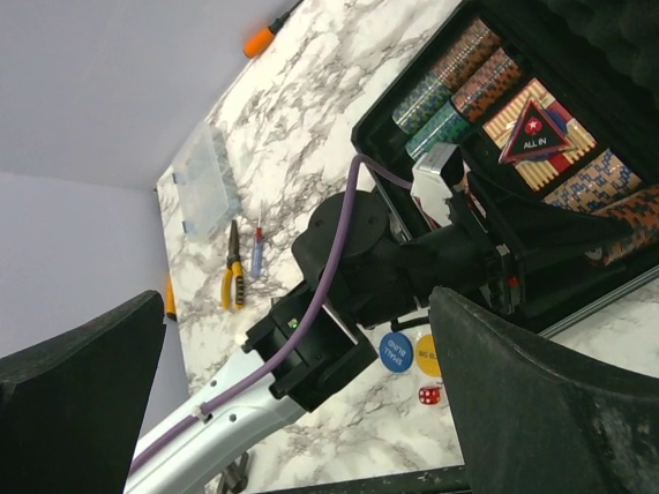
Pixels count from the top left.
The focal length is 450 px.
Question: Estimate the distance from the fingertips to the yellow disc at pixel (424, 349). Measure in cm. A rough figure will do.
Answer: 41 cm.

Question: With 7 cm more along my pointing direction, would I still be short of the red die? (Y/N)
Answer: Y.

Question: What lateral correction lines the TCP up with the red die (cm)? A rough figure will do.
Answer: Right by 14 cm.

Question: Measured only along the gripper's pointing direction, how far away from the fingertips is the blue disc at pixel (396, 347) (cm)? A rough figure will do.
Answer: 18 cm.

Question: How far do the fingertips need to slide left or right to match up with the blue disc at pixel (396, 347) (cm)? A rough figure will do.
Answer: Right by 11 cm.

